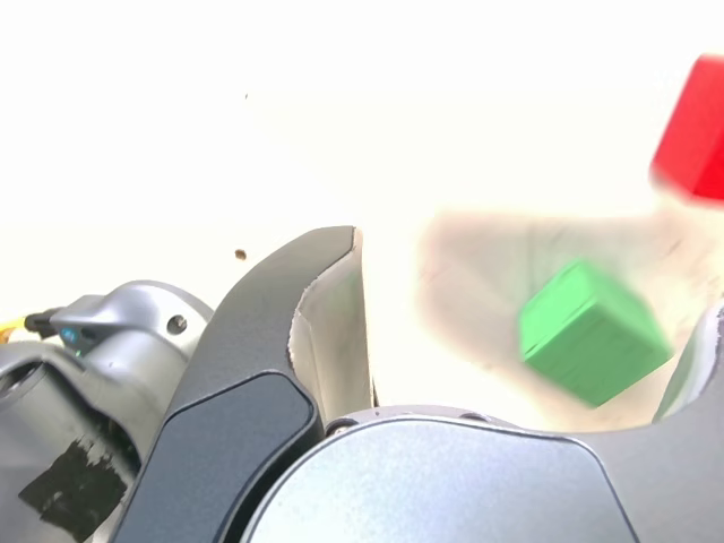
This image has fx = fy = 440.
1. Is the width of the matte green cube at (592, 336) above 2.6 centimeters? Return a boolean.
true
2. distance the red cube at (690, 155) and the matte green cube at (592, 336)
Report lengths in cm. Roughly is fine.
7 centimeters
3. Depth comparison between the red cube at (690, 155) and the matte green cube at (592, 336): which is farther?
the matte green cube
